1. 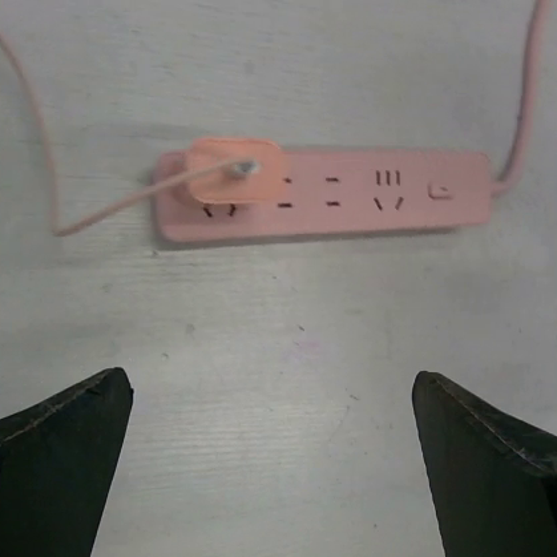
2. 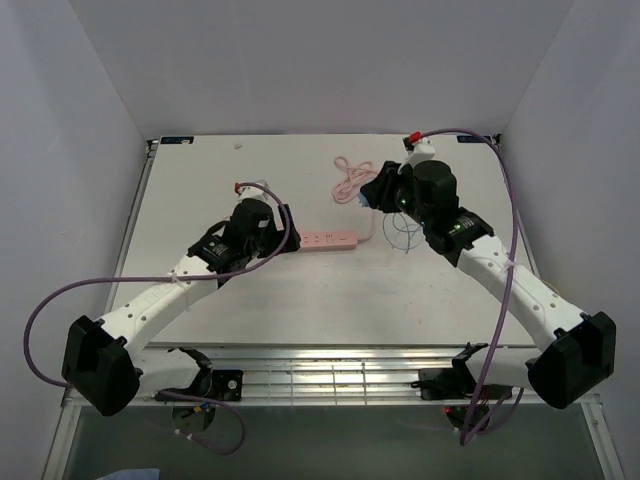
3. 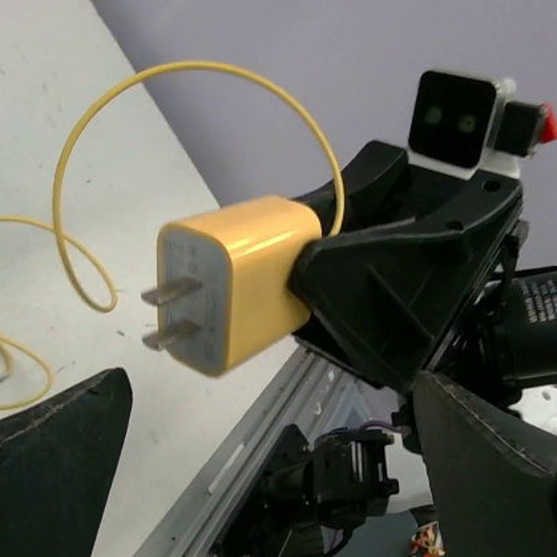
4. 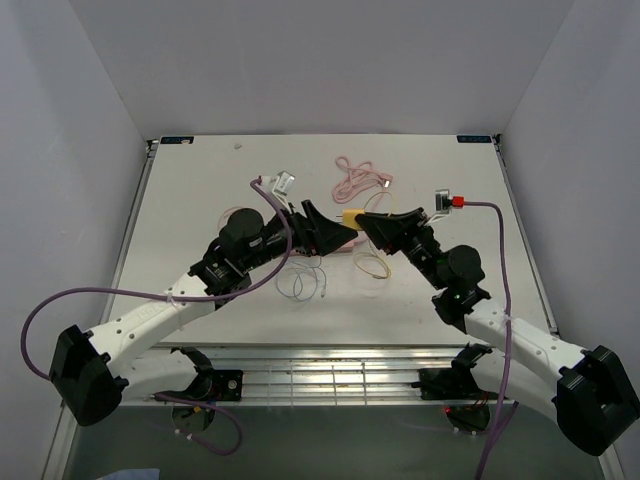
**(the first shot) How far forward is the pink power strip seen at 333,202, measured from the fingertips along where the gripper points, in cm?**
15.2

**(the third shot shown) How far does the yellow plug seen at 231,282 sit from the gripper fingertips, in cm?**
3.5

